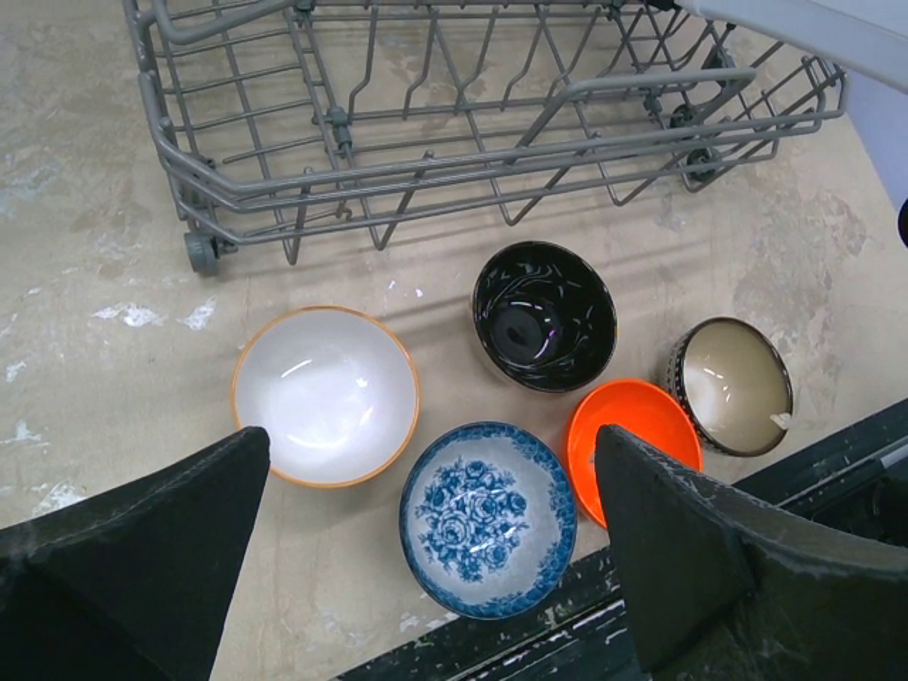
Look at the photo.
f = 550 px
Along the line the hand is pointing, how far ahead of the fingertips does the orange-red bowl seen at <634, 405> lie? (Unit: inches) About 6.6 in.
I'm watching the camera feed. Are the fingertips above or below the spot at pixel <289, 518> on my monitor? Above.
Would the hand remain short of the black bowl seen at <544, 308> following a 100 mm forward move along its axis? Yes.
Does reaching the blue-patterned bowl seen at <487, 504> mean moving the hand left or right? Right.
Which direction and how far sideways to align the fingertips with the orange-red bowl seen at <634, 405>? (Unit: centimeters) Right by 14.2 cm.
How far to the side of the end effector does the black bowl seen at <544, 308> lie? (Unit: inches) Right by 3.0 in.
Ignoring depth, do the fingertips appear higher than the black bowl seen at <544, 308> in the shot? No.
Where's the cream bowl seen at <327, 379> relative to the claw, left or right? Left.
